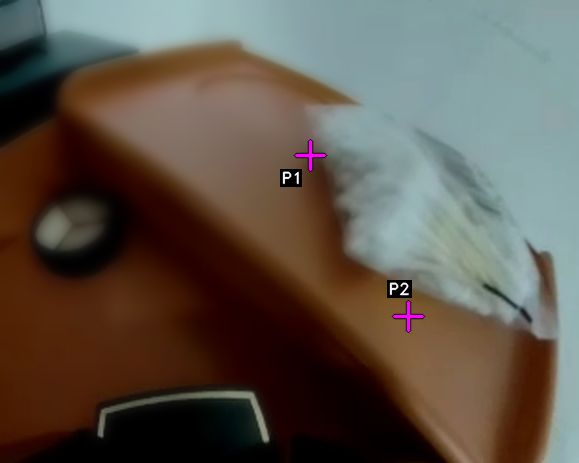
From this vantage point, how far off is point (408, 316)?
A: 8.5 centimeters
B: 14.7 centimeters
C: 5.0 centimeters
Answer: A
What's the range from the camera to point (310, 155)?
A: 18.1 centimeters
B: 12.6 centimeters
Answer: B
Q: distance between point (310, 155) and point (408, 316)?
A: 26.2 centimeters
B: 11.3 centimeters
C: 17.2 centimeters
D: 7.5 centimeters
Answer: D
